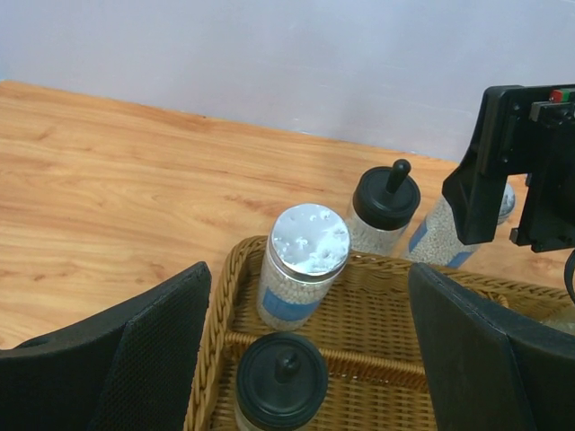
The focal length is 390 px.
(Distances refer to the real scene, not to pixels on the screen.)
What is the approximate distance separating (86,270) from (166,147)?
184 millimetres

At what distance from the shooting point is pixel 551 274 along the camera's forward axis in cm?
45.9

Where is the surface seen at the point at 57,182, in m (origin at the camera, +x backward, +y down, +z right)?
(-0.467, -0.038, -0.266)

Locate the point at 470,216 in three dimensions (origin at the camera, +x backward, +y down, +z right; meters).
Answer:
(-0.239, 0.001, 0.116)

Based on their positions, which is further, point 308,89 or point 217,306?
point 308,89

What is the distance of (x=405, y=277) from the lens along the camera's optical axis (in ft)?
1.255

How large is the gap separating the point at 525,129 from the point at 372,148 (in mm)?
343

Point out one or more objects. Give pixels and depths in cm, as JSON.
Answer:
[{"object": "grey-lidded jar", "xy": [303, 269], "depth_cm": 25.7}]

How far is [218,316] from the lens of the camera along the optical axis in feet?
1.089

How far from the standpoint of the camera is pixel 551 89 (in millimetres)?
199

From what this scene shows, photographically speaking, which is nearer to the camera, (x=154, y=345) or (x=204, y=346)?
(x=154, y=345)

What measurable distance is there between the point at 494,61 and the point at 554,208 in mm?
282

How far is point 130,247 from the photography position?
16.89 inches

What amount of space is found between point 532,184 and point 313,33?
1.003 ft

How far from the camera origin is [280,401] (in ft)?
0.812

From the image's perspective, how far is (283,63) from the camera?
46.7 centimetres

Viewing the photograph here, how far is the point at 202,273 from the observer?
0.136m

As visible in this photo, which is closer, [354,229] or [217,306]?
[217,306]
